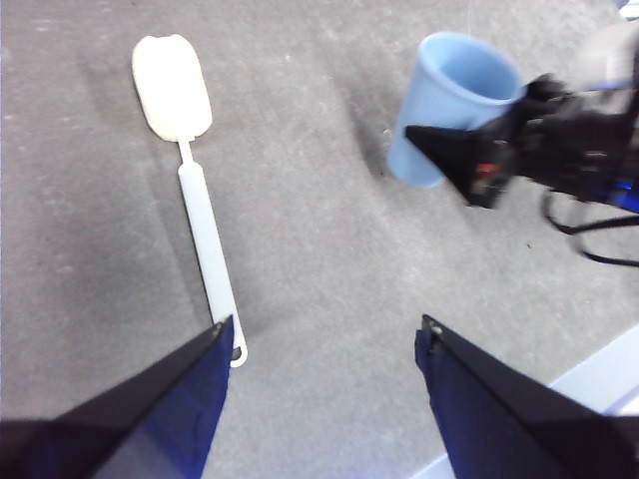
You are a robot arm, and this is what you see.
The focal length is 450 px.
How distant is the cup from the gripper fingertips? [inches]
10.4
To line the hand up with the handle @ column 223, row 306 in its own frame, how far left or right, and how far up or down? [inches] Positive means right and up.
(-3.1, -3.7)
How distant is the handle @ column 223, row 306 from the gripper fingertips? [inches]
8.8
